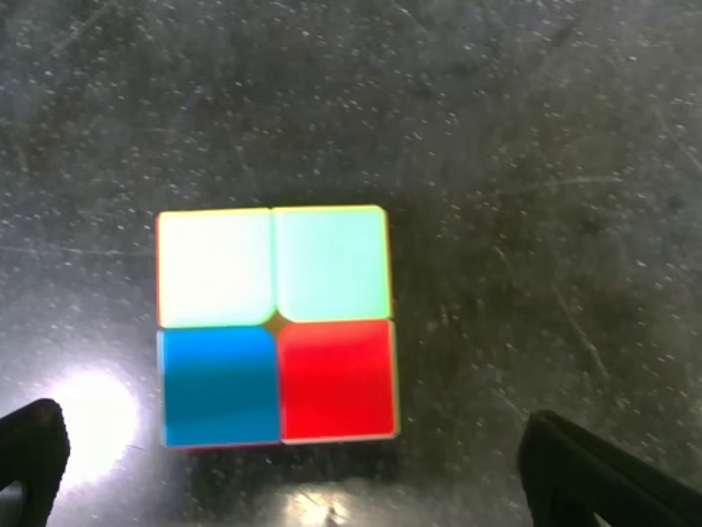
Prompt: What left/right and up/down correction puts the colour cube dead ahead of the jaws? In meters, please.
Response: left: 0.005, then up: 0.008

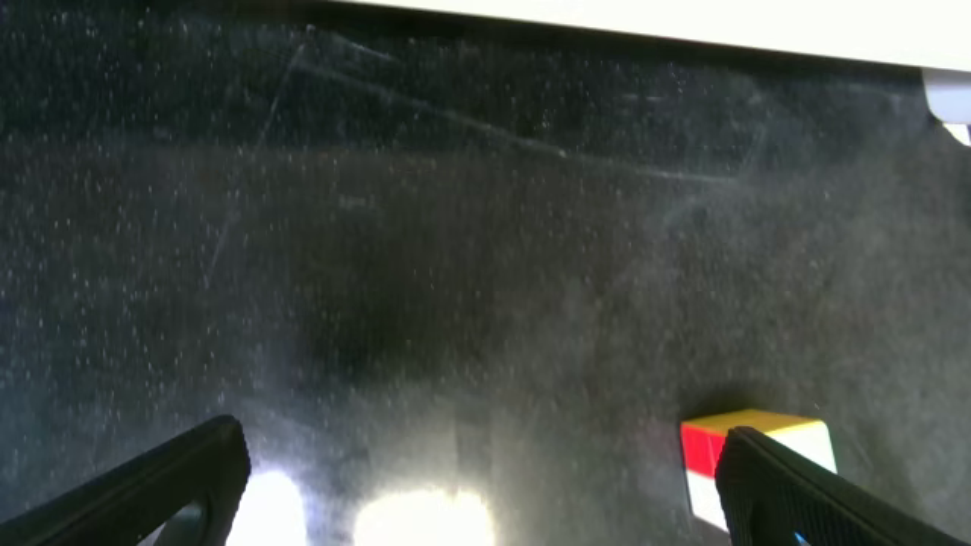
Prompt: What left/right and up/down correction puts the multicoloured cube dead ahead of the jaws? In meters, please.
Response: right: 0.153, then down: 0.107

